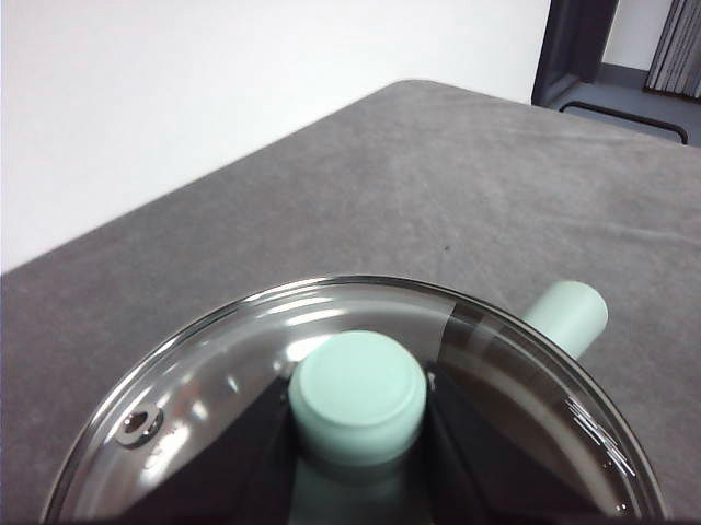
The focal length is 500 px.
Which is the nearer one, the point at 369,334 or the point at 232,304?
the point at 369,334

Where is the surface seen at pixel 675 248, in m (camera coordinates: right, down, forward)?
(0.294, -0.013, 0.465)

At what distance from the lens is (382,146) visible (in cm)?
62.4

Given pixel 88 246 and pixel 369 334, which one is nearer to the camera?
pixel 369 334

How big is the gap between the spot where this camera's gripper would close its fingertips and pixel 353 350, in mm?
16

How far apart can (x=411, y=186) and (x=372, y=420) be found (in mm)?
470

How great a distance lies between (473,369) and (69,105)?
0.42 meters

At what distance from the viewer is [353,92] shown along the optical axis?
28.42 inches

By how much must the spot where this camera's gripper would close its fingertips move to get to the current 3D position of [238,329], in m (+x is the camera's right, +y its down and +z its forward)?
(-0.043, -0.006, 0.051)

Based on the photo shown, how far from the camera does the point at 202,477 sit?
7.6 cm

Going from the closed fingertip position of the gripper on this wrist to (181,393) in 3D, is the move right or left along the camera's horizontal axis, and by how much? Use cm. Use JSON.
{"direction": "left", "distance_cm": 5.8}

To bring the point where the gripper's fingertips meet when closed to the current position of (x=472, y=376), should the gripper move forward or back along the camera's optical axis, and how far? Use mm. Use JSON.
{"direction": "forward", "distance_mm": 53}

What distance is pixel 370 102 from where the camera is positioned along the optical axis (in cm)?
73.2

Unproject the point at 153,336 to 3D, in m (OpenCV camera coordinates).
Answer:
(-0.155, 0.055, 0.377)

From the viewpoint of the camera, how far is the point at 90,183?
0.47m

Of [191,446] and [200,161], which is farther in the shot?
[200,161]

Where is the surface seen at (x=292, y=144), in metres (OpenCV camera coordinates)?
(-0.082, -0.149, 0.624)

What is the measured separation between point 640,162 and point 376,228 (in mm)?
341

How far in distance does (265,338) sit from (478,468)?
0.11m

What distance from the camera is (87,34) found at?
0.42 metres

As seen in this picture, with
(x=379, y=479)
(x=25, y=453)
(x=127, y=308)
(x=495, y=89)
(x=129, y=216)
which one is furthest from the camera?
(x=495, y=89)

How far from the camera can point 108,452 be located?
143 millimetres

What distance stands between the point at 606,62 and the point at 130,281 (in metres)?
3.17

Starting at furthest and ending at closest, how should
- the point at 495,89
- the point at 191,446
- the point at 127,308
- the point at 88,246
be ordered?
the point at 495,89, the point at 88,246, the point at 127,308, the point at 191,446

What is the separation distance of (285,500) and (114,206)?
474 millimetres

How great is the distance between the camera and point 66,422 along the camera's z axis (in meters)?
0.32

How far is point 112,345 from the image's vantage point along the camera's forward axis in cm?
37.1
